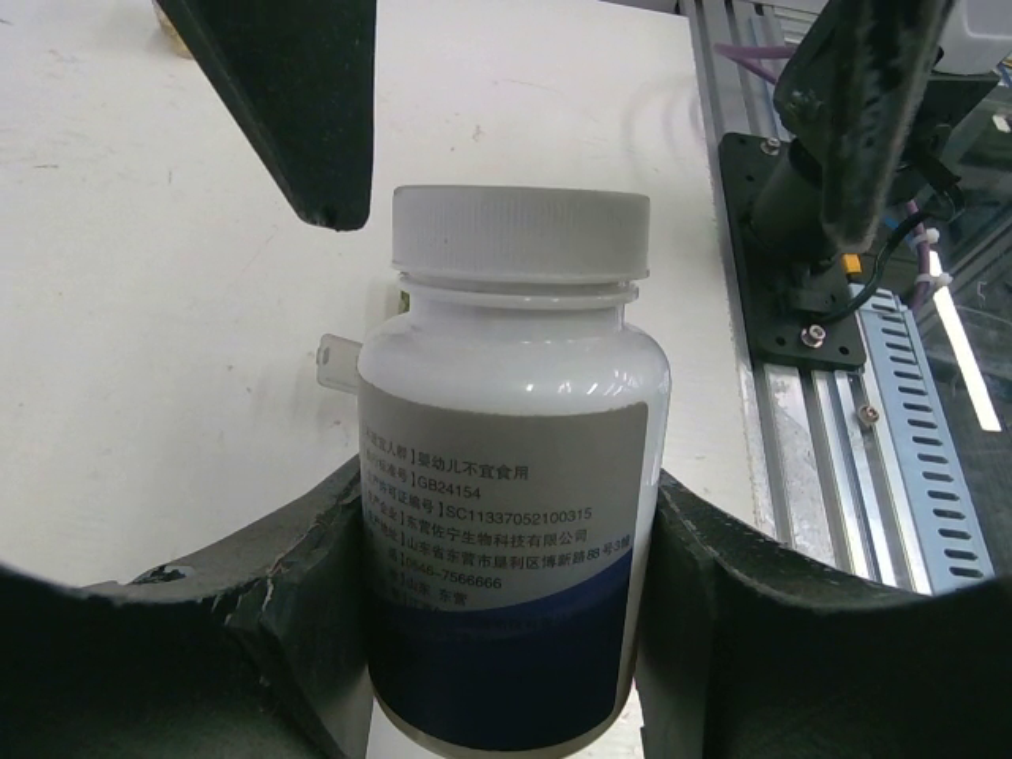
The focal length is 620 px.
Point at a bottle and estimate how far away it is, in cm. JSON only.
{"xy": [509, 364], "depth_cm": 8.2}
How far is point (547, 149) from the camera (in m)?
0.430
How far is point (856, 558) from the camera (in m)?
0.310
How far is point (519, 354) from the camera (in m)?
0.083
